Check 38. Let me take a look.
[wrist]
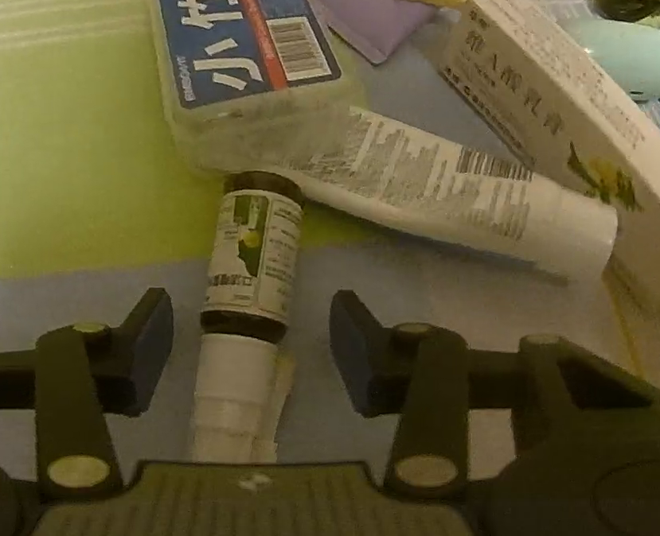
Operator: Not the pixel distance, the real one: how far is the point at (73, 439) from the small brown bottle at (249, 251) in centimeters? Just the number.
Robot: 9.4
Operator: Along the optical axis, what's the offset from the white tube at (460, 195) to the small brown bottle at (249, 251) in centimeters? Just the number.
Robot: -2.4
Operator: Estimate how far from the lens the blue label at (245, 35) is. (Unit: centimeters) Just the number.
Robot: 17.2
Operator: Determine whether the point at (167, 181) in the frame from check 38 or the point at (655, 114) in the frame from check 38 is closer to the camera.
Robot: point at (167, 181) in the frame from check 38
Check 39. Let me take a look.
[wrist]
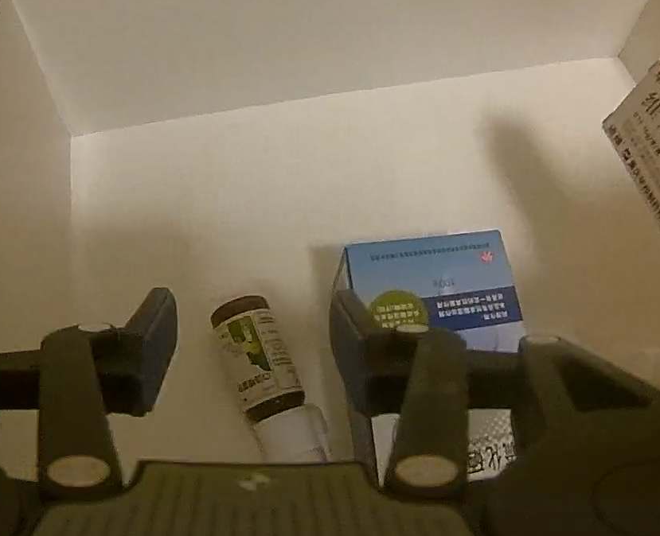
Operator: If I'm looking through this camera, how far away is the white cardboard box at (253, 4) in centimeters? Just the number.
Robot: 22.9
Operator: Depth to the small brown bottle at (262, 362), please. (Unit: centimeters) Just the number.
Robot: 22.0
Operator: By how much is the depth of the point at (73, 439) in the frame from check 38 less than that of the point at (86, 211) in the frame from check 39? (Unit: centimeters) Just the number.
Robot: 19.4
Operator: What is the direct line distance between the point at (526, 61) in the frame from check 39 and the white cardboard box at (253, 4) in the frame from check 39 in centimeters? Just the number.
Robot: 17.0
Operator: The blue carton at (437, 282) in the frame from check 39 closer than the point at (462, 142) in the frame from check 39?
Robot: Yes
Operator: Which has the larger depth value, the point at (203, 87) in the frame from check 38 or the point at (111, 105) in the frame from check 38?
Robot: point at (111, 105) in the frame from check 38
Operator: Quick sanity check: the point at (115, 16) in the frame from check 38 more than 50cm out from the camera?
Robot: No
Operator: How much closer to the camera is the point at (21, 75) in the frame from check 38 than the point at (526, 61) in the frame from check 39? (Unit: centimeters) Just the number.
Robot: 12.2
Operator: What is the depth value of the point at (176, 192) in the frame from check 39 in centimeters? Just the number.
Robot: 27.2
